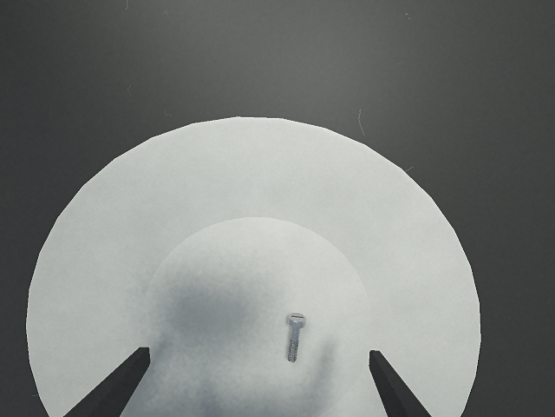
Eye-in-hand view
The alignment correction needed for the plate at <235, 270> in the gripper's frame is 1.9 centimetres left and 2.0 centimetres up.
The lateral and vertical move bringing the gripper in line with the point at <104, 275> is 9.8 centimetres left and 2.0 centimetres up.
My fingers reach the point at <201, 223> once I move 3.9 centimetres left, 5.1 centimetres up and 5.0 centimetres forward.
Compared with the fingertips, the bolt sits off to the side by 1.9 centimetres right.
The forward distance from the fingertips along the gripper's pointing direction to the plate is 5.1 centimetres.
